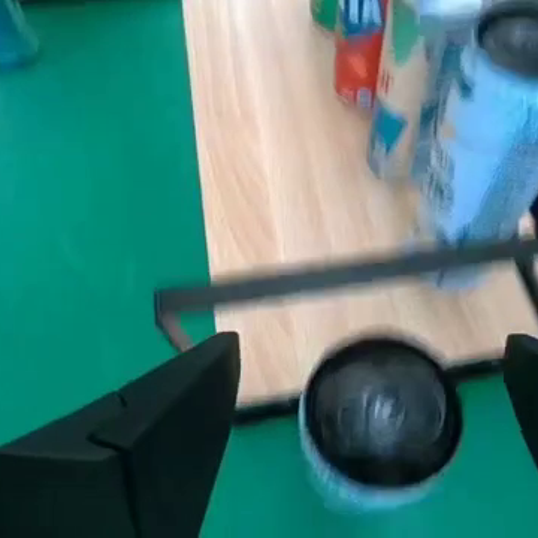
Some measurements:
Query: A person stands in front of the camera, facing it. Which of their hands, left or right, is farther from the dark lid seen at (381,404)?
Result: right
Query: Sorting the image centre and the dark lid by x descending, which comes first, the object or the centre?
Result: the object
